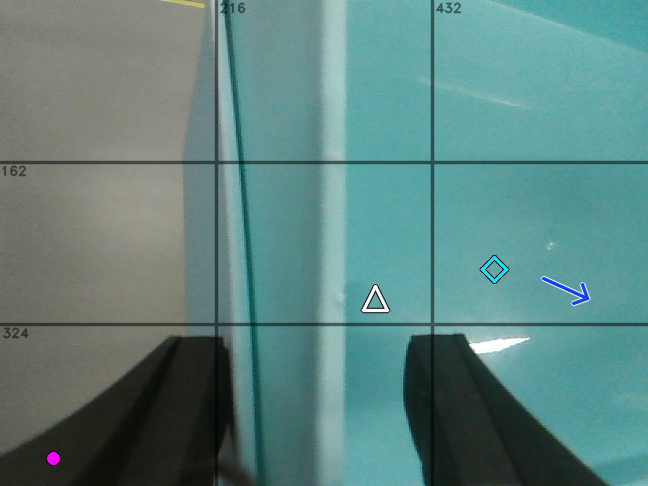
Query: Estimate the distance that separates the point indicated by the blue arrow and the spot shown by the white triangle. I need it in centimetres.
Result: Around 11.4 cm
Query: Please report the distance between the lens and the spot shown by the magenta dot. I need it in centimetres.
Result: Around 6.6 cm
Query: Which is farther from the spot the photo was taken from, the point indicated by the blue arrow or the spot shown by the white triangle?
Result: The point indicated by the blue arrow
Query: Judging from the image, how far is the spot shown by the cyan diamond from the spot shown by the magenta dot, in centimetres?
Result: Around 19.5 cm
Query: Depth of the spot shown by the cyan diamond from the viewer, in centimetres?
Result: Around 22.3 cm
